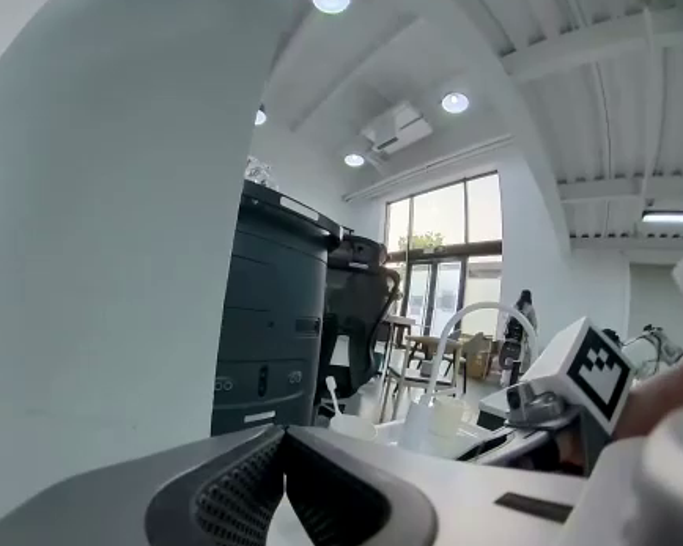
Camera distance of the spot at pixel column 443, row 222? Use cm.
Depth: 602.4 cm.

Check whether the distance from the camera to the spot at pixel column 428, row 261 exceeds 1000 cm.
no

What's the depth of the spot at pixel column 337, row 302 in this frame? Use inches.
Close to 48.2 in.

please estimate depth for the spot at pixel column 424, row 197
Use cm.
Maybe 657.1 cm.

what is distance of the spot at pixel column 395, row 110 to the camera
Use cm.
Roughly 486.3 cm from the viewpoint.

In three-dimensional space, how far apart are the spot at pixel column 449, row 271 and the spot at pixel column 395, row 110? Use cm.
Roughly 372.7 cm in a straight line.

